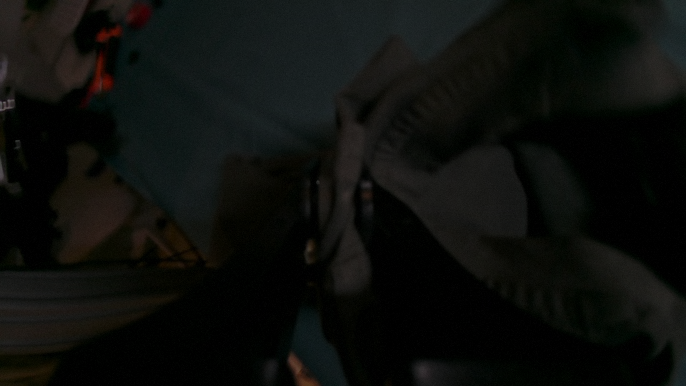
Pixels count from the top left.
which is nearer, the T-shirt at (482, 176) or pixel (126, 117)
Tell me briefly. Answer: Looks like the T-shirt at (482, 176).
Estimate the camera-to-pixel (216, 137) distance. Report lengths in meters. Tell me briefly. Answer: About 0.36m.
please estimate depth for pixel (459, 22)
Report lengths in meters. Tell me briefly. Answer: The depth is 0.26m.
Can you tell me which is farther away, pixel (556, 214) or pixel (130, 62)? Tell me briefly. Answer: Probably pixel (130, 62).
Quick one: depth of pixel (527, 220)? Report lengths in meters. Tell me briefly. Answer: Its depth is about 0.19m.
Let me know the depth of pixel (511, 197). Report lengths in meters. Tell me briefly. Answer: Maybe 0.20m.
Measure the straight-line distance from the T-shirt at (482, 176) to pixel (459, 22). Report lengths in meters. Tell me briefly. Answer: 0.15m or so.
